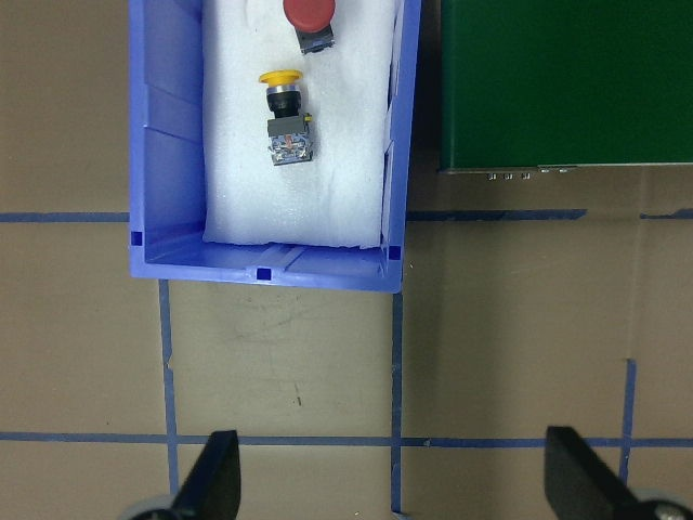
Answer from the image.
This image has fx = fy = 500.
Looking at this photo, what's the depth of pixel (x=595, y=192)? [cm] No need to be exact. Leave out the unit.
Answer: 49
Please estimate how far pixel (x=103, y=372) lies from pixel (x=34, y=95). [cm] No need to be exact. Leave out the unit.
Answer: 29
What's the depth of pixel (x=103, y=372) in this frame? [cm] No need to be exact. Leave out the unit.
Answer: 53
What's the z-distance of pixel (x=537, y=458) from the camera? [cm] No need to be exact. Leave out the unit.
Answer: 53
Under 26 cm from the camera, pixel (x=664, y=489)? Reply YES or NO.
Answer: NO
